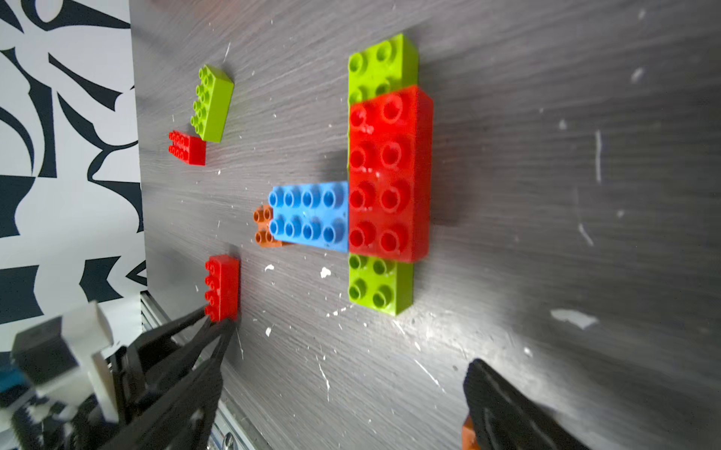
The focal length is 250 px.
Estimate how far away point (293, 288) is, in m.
0.221
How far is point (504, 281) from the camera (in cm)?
11.3
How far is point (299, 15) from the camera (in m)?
0.189
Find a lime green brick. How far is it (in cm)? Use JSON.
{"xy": [381, 278], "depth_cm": 13.0}
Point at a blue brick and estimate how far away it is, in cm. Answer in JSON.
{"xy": [309, 221], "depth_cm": 14.0}
